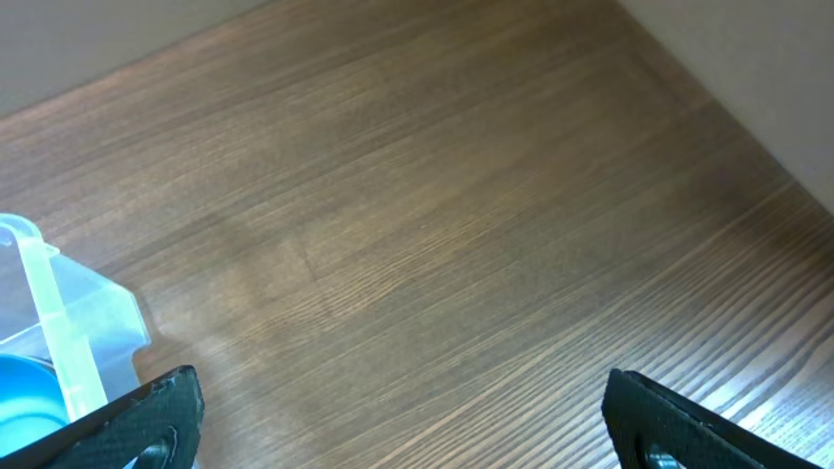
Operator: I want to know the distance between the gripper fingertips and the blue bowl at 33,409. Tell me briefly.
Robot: The fingertips are 38.1 centimetres from the blue bowl.
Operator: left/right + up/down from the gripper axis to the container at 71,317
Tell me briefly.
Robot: Go 22.2 centimetres to the left and 9.1 centimetres down.
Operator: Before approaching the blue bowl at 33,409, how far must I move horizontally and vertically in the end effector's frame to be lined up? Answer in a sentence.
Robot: The gripper should go 29.2 centimetres to the left and 18.5 centimetres down.
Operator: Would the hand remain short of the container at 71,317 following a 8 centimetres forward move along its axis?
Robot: yes
